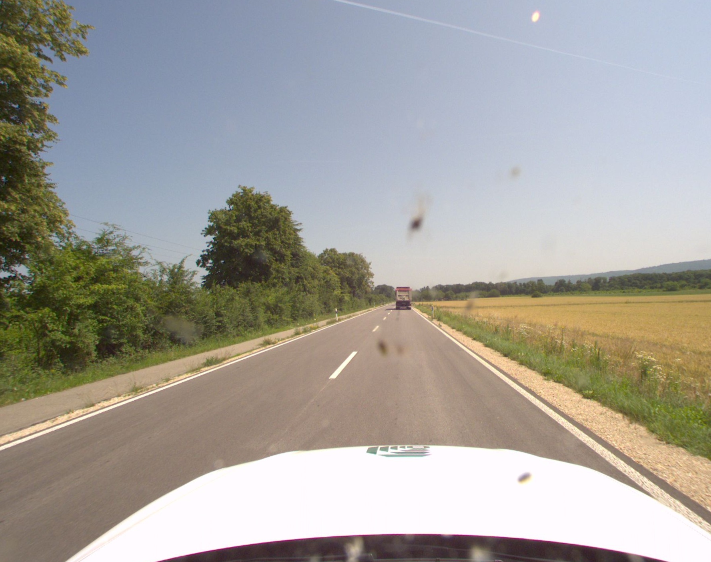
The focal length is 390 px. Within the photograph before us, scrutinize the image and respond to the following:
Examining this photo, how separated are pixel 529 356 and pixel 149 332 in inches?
546

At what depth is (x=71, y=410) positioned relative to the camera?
7402 millimetres

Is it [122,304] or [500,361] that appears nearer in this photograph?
[500,361]

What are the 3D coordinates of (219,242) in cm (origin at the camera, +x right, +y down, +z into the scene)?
(-1100, -303, 3328)

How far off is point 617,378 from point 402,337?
31.3 feet

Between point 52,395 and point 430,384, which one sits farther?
point 52,395

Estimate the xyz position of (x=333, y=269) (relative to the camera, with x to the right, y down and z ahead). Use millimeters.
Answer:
(-3997, -2129, 79714)

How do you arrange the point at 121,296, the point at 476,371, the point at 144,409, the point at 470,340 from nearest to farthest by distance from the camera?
1. the point at 144,409
2. the point at 476,371
3. the point at 121,296
4. the point at 470,340

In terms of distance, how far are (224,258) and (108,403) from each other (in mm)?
30205

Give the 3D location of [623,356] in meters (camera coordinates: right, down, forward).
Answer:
(6.26, 1.73, 8.39)

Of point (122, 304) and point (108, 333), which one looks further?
point (122, 304)

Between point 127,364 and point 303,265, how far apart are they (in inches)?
1283

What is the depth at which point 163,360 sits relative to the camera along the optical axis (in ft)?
46.4

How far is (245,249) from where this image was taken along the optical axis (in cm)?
3380

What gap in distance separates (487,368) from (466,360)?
49.0 inches

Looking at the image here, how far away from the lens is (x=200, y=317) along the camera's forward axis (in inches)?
748

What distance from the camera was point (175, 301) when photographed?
680 inches

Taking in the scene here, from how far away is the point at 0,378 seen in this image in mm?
10442

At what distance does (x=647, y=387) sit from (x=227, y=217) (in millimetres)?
33357

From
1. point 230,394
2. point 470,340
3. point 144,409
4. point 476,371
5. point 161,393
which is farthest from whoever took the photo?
point 470,340

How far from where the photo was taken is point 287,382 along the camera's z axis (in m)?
7.69

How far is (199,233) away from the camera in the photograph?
35110 mm

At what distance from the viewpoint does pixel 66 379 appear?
34.8ft
